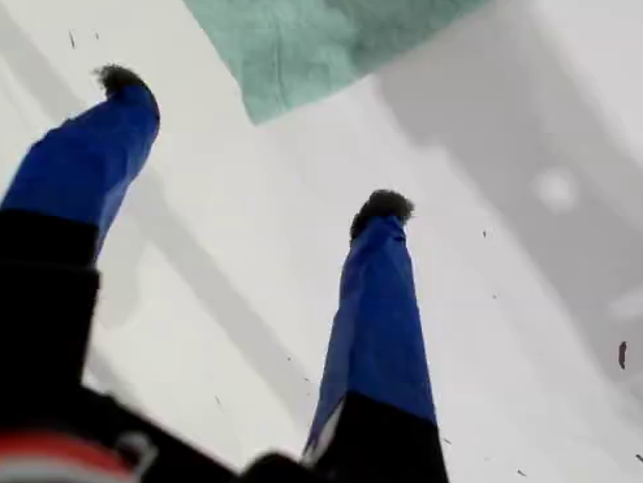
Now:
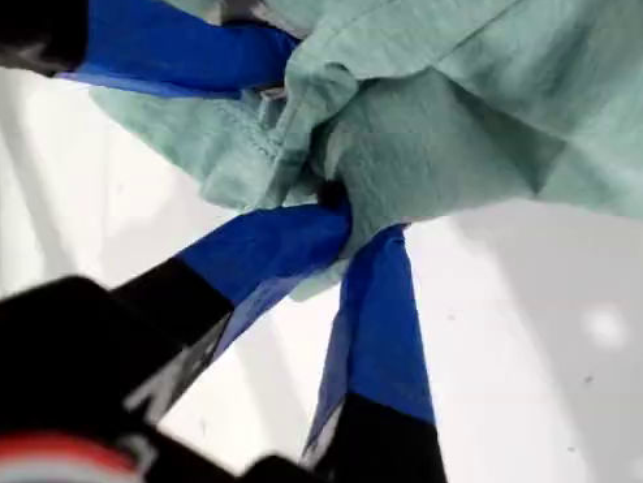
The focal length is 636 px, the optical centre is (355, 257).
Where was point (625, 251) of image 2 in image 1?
[470, 54]
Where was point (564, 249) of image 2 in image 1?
[423, 76]
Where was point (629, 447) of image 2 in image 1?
[545, 244]
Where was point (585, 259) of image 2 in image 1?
[443, 78]
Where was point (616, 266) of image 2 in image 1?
[468, 72]
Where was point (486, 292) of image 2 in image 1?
[381, 148]
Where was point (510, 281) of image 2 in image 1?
[396, 128]
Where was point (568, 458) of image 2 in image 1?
[502, 279]
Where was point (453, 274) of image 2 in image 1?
[352, 144]
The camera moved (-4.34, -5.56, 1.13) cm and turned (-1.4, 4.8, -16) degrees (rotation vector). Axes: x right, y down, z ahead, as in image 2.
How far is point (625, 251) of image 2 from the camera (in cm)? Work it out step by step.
Match in image 1: (470, 54)
Lens distortion: small
Without the rotation = (470, 54) rotated by (1.4, -4.8, 16) degrees = (470, 72)
Parallax in y = 72 - 251 = -179 px
Pixels from centre = 72 - 257 = -185 px
Depth = (focal length × move down - pixels from centre × move ahead) / parallax = (636 × (-5.56) - (-185) × 1.13) / (-179) = (-3536.16 - (-209.05)) / (-179) = -3327.11 / (-179) = 18.6 cm
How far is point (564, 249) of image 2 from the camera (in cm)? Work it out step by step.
Match in image 1: (423, 76)
Lens distortion: small
Without the rotation = (423, 76) rotated by (1.4, -4.8, 16) degrees = (420, 79)
Parallax in y = 79 - 249 = -170 px
Pixels from centre = 79 - 257 = -178 px
Depth = (focal length × move down - pixels from centre × move ahead) / parallax = (636 × (-5.56) - (-178) × 1.13) / (-170) = (-3536.16 - (-201.14)) / (-170) = -3335.02 / (-170) = 19.6 cm
